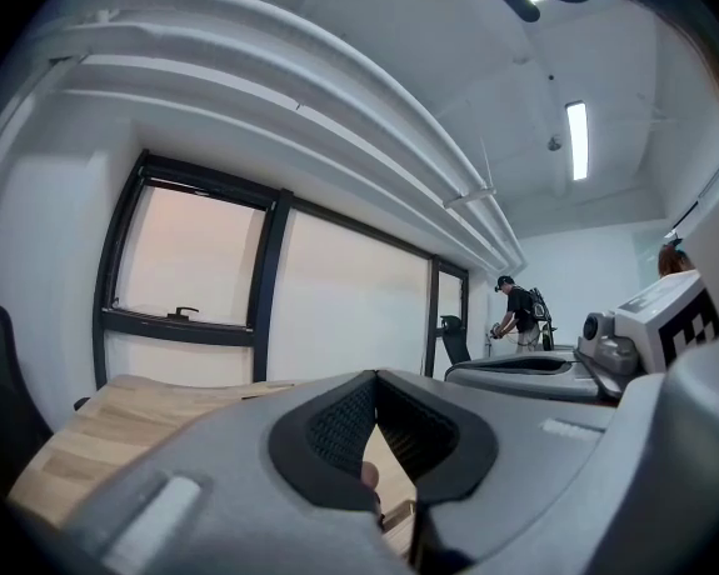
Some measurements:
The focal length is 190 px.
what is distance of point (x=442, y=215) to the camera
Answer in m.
Measured from the camera, point (x=442, y=215) is 1.62m away.
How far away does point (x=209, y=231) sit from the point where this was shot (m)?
The camera is separated from point (x=209, y=231) by 0.91m.
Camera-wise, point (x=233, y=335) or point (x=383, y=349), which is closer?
Looking at point (x=233, y=335) and point (x=383, y=349), the camera sits closer to point (x=233, y=335).
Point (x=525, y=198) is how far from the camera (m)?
Seen from the camera, point (x=525, y=198) lies at a depth of 2.56m.
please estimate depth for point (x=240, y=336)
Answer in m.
The estimated depth of point (x=240, y=336) from the camera is 0.97m.
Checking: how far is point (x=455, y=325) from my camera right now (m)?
Seen from the camera, point (x=455, y=325) lies at a depth of 1.70m.
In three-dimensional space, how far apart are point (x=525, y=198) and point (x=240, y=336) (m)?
From point (x=525, y=198) to point (x=240, y=336) it is 4.54m.
